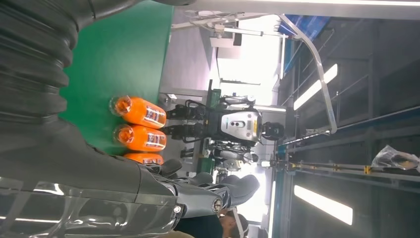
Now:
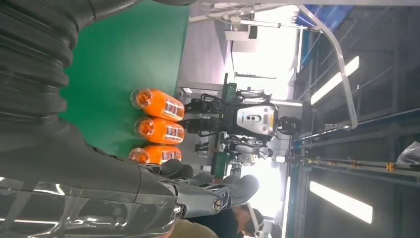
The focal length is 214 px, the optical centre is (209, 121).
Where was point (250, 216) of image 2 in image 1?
[235, 222]
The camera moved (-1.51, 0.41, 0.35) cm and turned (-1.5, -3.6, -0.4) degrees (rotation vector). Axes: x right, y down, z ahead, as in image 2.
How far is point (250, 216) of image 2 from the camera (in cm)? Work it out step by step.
Same point in image 1: (235, 222)
Lens distortion: small
With the camera's turn undone = (235, 222) rotated by (1.5, 3.6, 0.4) degrees = (248, 216)
Parallax in x = 248 - 250 = -2 px, too small to triangulate
Estimated depth ≈ 134.4 cm
